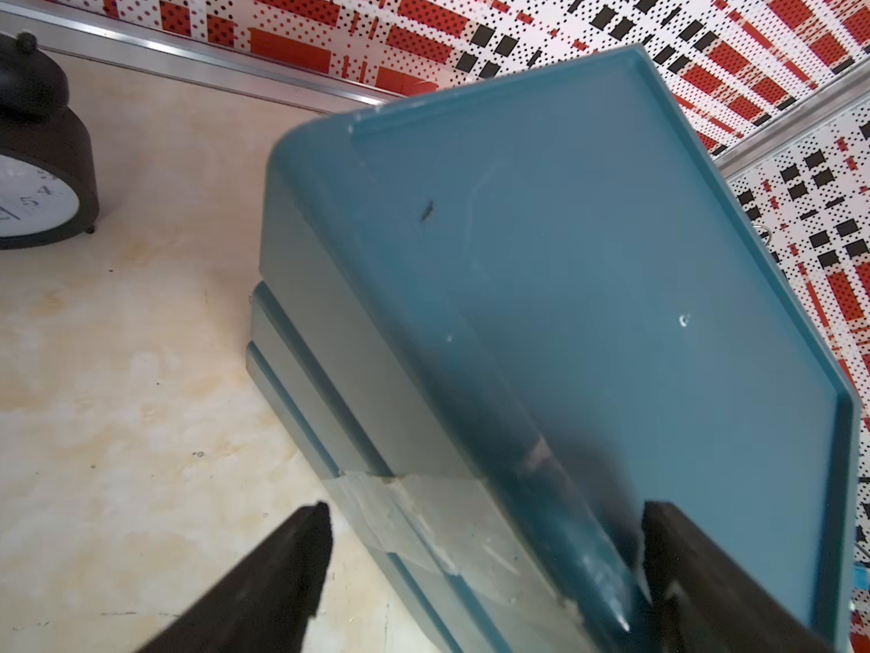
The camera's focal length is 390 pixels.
Q: What's the camera's distance to the black alarm clock @ 29,183 (cm)? Reply in plain English.
A: 19.4 centimeters or so.
Q: The black alarm clock @ 29,183 right of the gripper? Yes or no?
A: no
